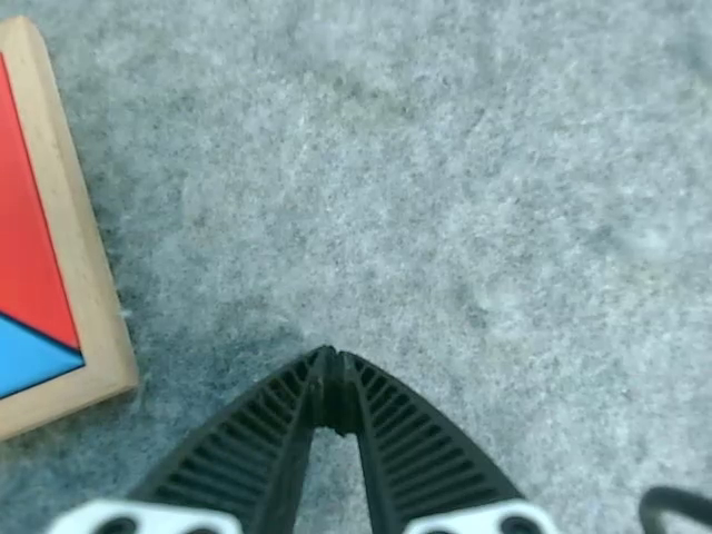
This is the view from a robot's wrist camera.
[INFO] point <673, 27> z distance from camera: 14.1 centimetres
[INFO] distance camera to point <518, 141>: 14.0 centimetres
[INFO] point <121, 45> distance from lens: 16.0 centimetres
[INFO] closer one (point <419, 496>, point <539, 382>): point <419, 496>
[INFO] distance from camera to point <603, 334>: 13.1 centimetres
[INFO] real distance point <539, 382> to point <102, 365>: 11.6 centimetres
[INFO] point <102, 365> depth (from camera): 13.6 centimetres
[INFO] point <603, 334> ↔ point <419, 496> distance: 7.4 centimetres
